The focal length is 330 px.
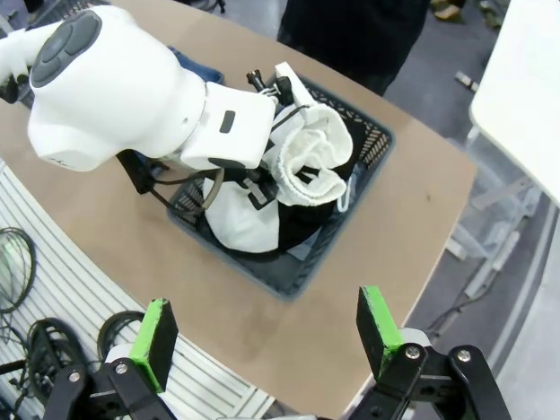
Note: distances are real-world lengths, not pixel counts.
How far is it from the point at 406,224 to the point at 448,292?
1.09m

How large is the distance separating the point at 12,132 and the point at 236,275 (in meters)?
0.69

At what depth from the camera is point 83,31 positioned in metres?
0.17

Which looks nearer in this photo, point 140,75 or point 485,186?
point 140,75

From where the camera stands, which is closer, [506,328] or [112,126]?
[112,126]

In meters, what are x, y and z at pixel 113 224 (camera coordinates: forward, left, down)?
(0.559, 0.312, 0.026)

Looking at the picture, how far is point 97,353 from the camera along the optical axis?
0.62 meters

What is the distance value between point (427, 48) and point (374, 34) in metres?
1.51

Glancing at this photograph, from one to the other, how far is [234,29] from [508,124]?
69.7 centimetres

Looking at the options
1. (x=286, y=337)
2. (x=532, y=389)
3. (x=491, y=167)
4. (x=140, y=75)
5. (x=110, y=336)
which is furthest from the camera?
(x=491, y=167)

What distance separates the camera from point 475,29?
187.9cm

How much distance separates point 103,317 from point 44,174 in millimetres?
350

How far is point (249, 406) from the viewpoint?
1.996 feet

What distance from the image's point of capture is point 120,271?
53.8 centimetres

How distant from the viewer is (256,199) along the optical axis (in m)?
0.37

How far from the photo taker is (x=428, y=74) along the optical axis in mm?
1725

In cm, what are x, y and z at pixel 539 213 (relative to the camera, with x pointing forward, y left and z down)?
(150.6, -154.4, 0.7)

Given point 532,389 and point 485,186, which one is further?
point 485,186

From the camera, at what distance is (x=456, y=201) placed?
0.58 metres

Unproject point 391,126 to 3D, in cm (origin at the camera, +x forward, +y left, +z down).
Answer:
(61.6, -22.4, -16.9)

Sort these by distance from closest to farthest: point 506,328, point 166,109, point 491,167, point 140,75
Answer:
point 140,75 < point 166,109 < point 506,328 < point 491,167

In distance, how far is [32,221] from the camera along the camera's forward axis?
700 mm

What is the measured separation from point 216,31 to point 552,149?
35.47 inches
